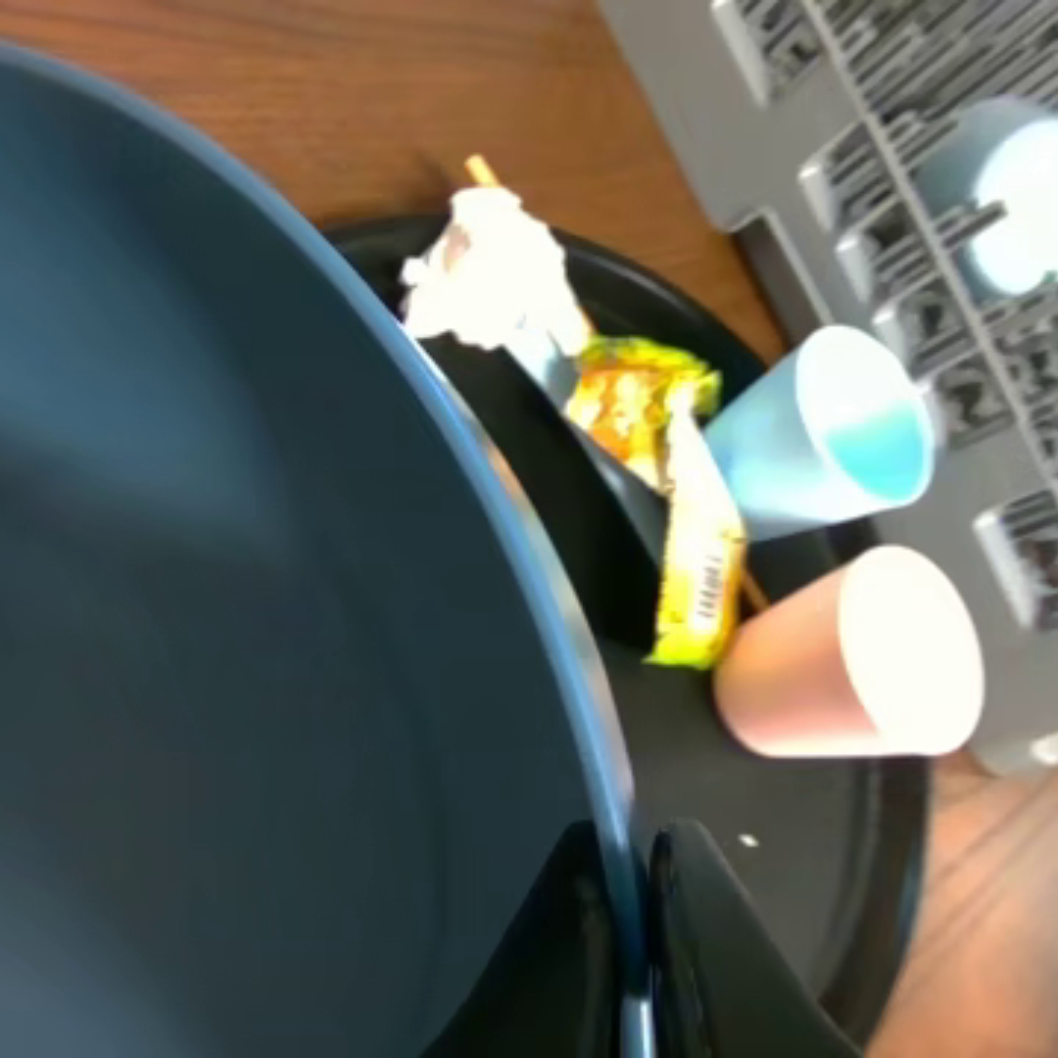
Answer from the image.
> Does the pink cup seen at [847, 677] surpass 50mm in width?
Yes.
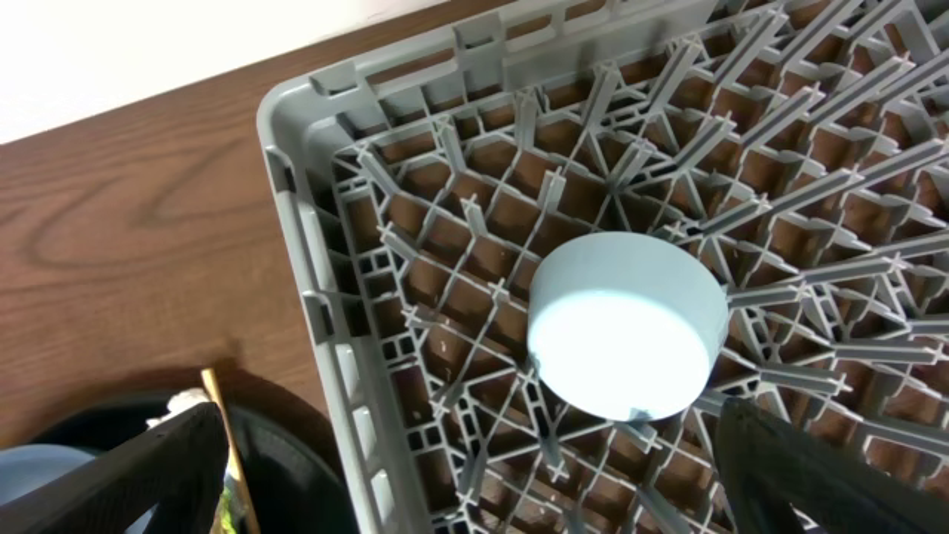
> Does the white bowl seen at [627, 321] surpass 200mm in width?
No.
